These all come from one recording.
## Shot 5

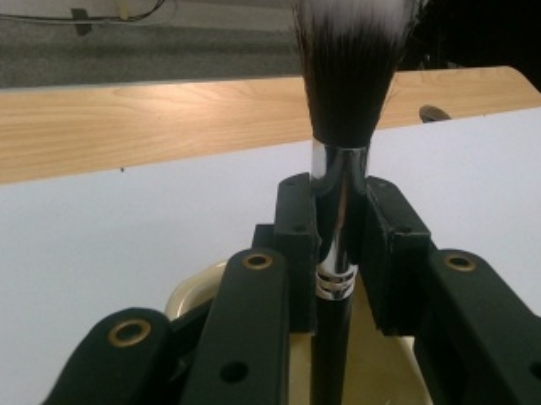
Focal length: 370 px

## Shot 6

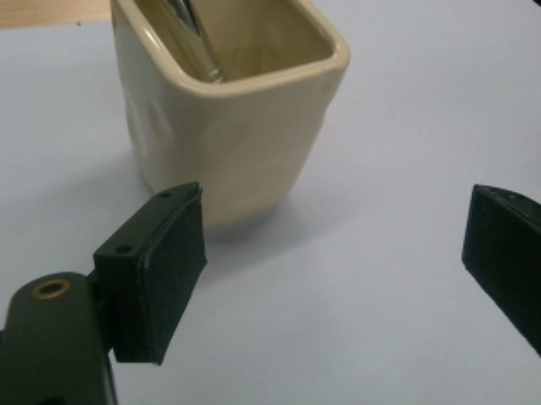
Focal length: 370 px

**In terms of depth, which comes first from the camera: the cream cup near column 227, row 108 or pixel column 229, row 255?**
cream cup near column 227, row 108

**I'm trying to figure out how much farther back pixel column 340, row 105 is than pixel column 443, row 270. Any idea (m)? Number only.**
0.067

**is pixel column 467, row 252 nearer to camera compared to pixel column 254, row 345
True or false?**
True

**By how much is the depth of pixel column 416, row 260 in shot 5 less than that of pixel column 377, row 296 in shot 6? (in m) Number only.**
0.138

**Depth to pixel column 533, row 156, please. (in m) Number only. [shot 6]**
0.316

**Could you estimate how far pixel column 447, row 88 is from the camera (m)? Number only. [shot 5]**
0.471

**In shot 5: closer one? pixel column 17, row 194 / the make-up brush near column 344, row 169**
make-up brush near column 344, row 169

